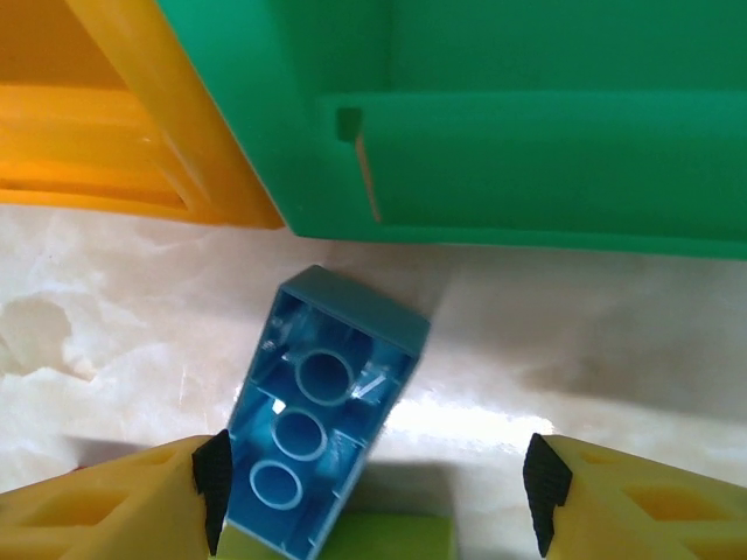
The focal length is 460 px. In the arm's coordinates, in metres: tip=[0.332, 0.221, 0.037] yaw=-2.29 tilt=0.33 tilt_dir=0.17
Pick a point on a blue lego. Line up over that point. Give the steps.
Blue lego: at (339, 352)
Spot straight below the gripper: (386, 435)
Gap right in the image ≈ -0.010 m
Gap up in the image ≈ 0.021 m
Image right, in the arm's axes = (cos(yaw), sin(yaw)) = (cos(-2.29), sin(-2.29)) = (-0.659, -0.752)
Image up, in the arm's axes = (-sin(yaw), cos(yaw)) = (0.752, -0.659)
Move = gap right × image right + gap up × image up = -0.010 × (-0.659, -0.752) + 0.021 × (0.752, -0.659) = (0.022, -0.006) m
Goal = tip + move = (0.332, 0.221) + (0.022, -0.006) = (0.354, 0.215) m
Distance to move = √(0.022² + (-0.006)²) = 0.023 m
Already lined up (within 0.02 m)? 0.023 ≥ 0.02, so no
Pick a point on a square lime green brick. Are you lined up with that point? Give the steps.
Square lime green brick: at (362, 536)
Spot straight below the gripper: (386, 435)
Gap right in the image ≈ -0.008 m
Gap up in the image ≈ -0.036 m
Image right, in the arm's axes = (cos(yaw), sin(yaw)) = (cos(-2.29), sin(-2.29)) = (-0.659, -0.752)
Image up, in the arm's axes = (-sin(yaw), cos(yaw)) = (0.752, -0.659)
Move = gap right × image right + gap up × image up = -0.008 × (-0.659, -0.752) + (-0.036) × (0.752, -0.659) = (-0.022, 0.030) m
Goal = tip + move = (0.332, 0.221) + (-0.022, 0.030) = (0.310, 0.251) m
Distance to move = √((-0.022)² + 0.030²) = 0.037 m
Lined up (within 0.02 m)? 0.037 ≥ 0.02, so no
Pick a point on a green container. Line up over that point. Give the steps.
Green container: at (551, 123)
Spot straight below the gripper: (386, 435)
Gap right in the image ≈ 0.026 m
Gap up in the image ≈ 0.063 m
Image right, in the arm's axes = (cos(yaw), sin(yaw)) = (cos(-2.29), sin(-2.29)) = (-0.659, -0.752)
Image up, in the arm's axes = (-sin(yaw), cos(yaw)) = (0.752, -0.659)
Move = gap right × image right + gap up × image up = 0.026 × (-0.659, -0.752) + 0.063 × (0.752, -0.659) = (0.030, -0.061) m
Goal = tip + move = (0.332, 0.221) + (0.030, -0.061) = (0.362, 0.160) m
Distance to move = √(0.030² + (-0.061)²) = 0.068 m
Already lined up (within 0.02 m)? 0.068 ≥ 0.02, so no
